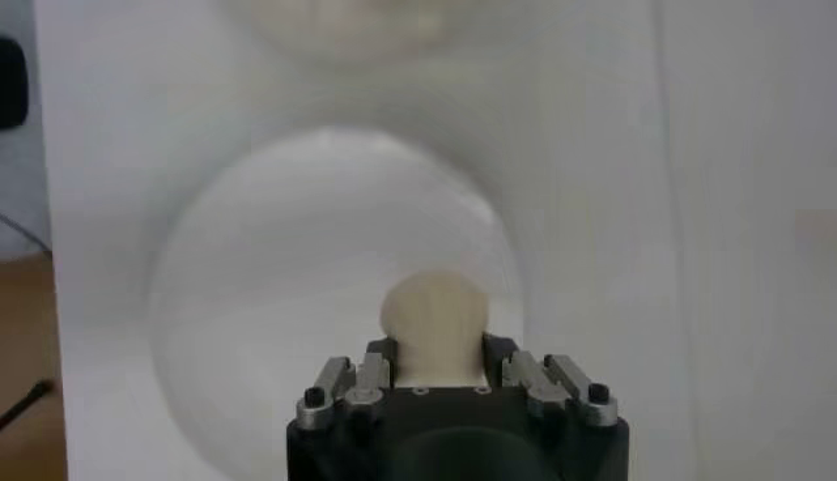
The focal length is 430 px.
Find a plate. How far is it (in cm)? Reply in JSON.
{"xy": [289, 275], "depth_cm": 37.2}
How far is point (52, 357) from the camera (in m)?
0.965
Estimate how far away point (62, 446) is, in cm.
96.2
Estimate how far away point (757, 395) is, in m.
0.485
